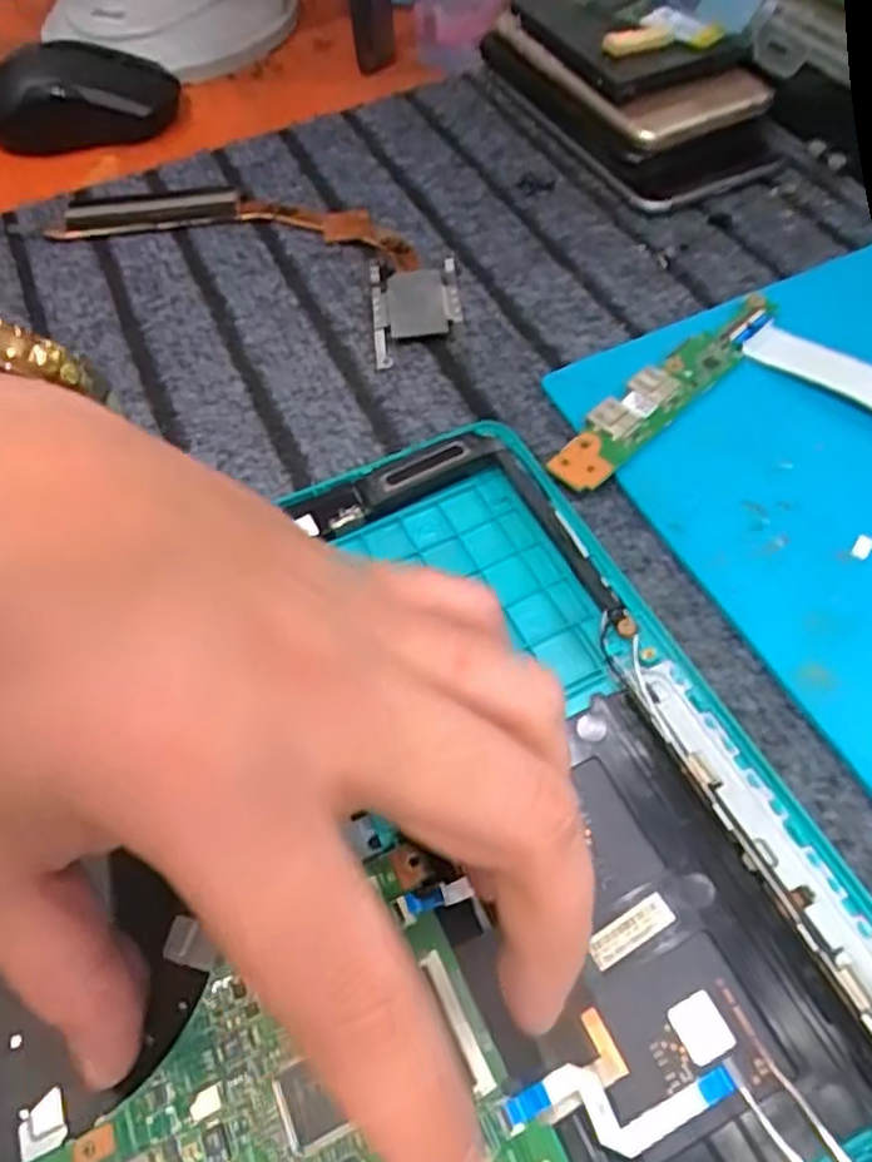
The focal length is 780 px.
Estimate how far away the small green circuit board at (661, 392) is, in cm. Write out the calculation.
Edge pixels: (559, 481), (765, 297)
True size ≈ 9.8 cm
Size in the image = √((765 − 559)² + (481 − 297)²) = 276 px
Distance from the camera = focal length × true size / size in the image = 780 × 9.8 / 276 = 27.7 cm
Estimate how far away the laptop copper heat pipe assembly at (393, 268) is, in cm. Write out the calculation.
Edge pixels: (91, 199), (442, 336)
True size ≈ 16.7 cm
Size in the image = √((442 − 91)² + (336 − 199)²) = 377 px
Distance from the camera = focal length × true size / size in the image = 780 × 16.7 / 377 = 34.6 cm
